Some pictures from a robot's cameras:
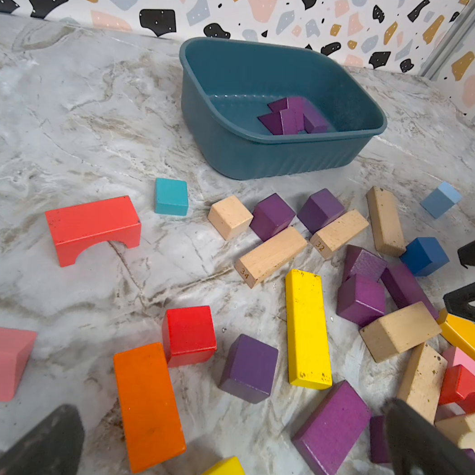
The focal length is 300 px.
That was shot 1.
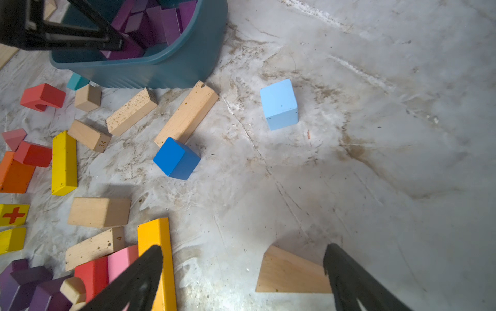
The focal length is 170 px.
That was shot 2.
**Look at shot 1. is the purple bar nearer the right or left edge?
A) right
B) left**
A

